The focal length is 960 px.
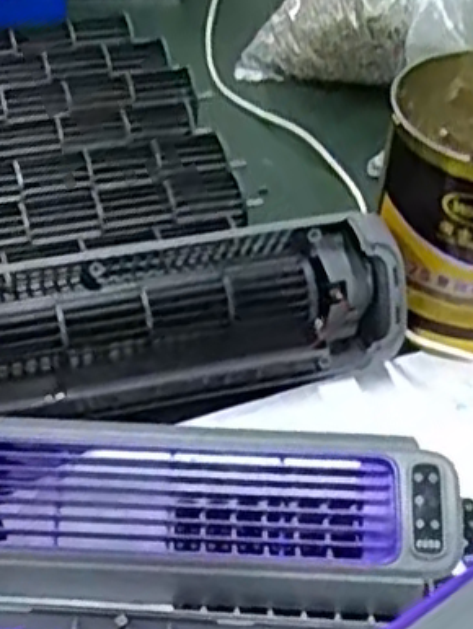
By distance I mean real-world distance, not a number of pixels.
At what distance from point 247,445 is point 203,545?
4.9cm

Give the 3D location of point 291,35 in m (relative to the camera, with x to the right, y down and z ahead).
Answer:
(0.039, -0.206, 0.753)

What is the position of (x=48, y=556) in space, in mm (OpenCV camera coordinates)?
(-82, 105, 406)

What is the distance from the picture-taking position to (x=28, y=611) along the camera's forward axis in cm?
39.0

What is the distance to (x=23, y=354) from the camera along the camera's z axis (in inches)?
18.69

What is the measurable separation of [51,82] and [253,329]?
26.1 centimetres

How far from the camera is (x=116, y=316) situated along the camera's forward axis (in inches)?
19.21

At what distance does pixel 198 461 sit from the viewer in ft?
1.400

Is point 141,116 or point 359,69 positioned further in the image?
point 359,69

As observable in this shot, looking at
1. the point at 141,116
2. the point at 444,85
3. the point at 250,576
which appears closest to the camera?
the point at 250,576

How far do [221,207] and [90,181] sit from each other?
0.080 metres

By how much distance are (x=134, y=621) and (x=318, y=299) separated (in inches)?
8.19

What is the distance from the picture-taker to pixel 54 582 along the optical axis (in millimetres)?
404

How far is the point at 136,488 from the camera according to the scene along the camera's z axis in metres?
0.420

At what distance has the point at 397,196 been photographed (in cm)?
53.0

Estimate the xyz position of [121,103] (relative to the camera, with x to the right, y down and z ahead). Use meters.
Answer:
(-0.076, -0.137, 0.648)

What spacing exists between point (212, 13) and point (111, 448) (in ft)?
1.681

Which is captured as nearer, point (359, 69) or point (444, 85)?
point (444, 85)

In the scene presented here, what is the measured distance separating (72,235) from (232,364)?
0.408ft

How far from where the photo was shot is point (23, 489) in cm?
41.3

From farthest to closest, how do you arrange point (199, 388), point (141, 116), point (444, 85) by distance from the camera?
point (141, 116) → point (444, 85) → point (199, 388)

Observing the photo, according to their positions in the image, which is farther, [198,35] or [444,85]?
[198,35]

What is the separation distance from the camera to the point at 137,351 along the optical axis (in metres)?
0.495
